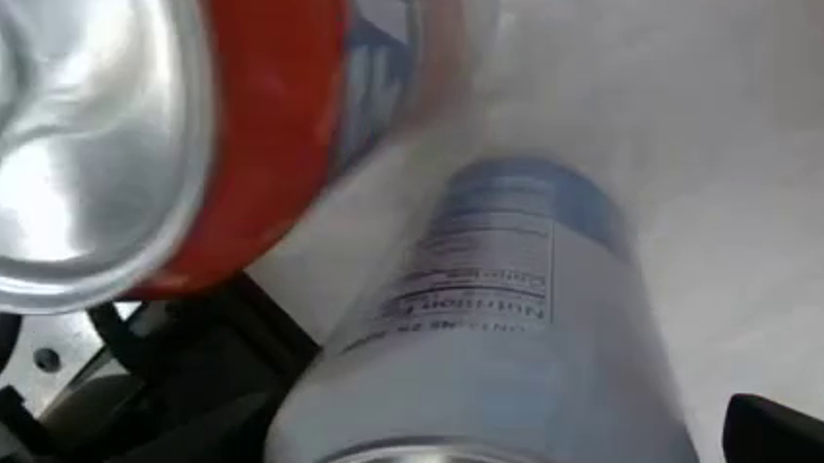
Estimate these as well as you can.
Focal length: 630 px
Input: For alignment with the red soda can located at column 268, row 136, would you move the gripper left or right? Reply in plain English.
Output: The red soda can located at column 268, row 136 is positioned to the gripper's left.
